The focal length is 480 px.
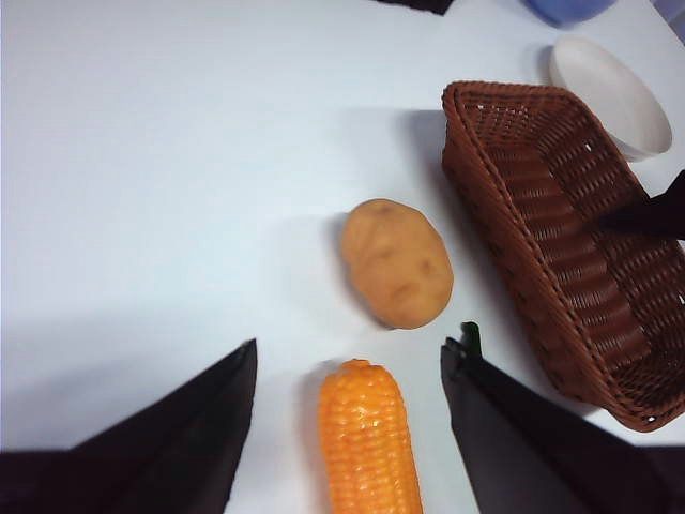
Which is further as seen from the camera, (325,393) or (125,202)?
(125,202)

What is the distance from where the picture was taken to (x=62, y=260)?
0.269 metres

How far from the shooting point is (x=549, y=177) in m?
0.480

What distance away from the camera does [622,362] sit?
38.4 cm

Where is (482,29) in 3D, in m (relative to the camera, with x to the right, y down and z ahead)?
(0.164, -0.286, 0.611)

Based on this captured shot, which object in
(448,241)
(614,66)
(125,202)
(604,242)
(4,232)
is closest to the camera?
(4,232)

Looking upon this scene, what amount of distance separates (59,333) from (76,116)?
147mm

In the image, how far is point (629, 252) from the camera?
16.50 inches

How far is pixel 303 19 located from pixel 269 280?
28.4 cm

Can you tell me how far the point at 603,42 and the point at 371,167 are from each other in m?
0.580

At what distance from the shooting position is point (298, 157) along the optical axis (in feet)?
1.239

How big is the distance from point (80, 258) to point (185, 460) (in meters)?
0.226

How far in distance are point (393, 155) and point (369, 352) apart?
18.5cm

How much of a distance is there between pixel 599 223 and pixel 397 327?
0.246 meters

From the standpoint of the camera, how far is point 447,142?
0.400 m

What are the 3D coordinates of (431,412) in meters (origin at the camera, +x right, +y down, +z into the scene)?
(0.053, 0.102, 0.320)

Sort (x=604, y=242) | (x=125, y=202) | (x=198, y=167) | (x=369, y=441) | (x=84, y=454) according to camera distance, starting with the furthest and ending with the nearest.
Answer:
(x=604, y=242)
(x=198, y=167)
(x=125, y=202)
(x=369, y=441)
(x=84, y=454)

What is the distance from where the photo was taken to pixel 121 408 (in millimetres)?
247

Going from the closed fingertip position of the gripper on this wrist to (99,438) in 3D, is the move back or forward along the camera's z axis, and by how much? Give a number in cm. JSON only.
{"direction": "back", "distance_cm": 4.9}

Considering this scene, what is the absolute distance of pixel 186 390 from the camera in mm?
100

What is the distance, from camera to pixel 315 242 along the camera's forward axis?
1.137ft

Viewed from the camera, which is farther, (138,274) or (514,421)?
(138,274)

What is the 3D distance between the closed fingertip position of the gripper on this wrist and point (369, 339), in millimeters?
197

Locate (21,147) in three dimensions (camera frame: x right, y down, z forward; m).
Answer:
(-0.195, -0.065, 0.289)

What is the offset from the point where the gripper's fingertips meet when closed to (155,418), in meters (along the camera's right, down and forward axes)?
(-0.035, 0.002, -0.044)

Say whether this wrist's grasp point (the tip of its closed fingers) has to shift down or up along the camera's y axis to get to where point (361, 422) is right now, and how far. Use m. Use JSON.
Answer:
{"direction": "down", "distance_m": 0.056}
